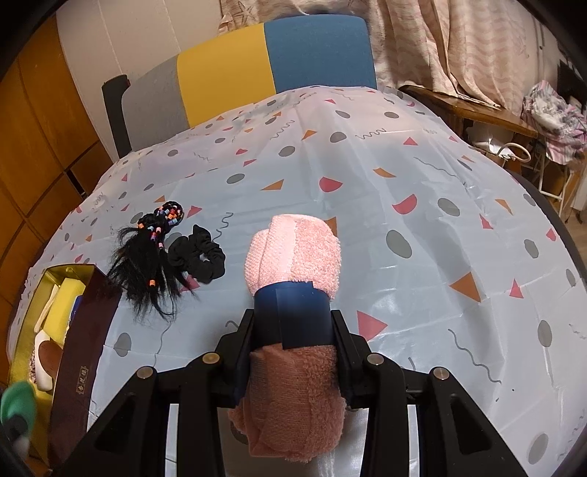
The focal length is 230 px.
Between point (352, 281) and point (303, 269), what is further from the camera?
point (352, 281)

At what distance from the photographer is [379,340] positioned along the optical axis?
0.511 feet

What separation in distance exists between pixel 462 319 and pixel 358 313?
0.095 m

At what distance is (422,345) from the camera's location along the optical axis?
14.5 centimetres

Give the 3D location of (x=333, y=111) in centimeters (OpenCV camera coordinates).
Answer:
(7.9, -27.6, 36.1)

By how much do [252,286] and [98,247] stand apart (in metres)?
0.400

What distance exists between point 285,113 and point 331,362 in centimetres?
51.2

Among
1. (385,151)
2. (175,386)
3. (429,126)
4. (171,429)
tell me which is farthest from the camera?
(429,126)

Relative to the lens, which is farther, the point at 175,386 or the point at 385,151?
the point at 385,151

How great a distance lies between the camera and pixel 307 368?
0.262ft

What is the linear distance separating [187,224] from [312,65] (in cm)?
72.6

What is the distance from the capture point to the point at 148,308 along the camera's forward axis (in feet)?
0.690

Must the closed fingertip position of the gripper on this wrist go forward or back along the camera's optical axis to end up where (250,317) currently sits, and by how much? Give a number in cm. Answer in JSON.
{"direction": "back", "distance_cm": 2.6}

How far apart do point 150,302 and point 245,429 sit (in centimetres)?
19.7

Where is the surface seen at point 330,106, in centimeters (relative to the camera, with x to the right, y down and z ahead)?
(7.8, -30.1, 37.6)

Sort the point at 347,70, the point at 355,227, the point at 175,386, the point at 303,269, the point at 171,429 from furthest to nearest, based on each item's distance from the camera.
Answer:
the point at 347,70 > the point at 355,227 > the point at 171,429 > the point at 303,269 > the point at 175,386

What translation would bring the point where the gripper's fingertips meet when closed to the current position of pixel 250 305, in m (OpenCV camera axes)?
(-0.039, 0.008, 0.069)

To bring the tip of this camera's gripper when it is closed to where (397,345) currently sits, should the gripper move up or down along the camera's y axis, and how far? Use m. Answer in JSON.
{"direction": "down", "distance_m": 0.032}

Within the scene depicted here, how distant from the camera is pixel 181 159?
19.15 inches

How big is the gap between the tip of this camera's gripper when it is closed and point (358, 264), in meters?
0.096

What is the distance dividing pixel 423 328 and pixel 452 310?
0.110 ft

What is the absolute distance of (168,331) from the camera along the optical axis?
0.626 ft

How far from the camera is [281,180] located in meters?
0.309

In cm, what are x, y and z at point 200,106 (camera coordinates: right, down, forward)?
(-36.1, -59.3, 69.6)

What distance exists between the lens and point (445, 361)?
0.130m

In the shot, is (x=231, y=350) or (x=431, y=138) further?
(x=431, y=138)

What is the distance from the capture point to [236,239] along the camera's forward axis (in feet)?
0.828
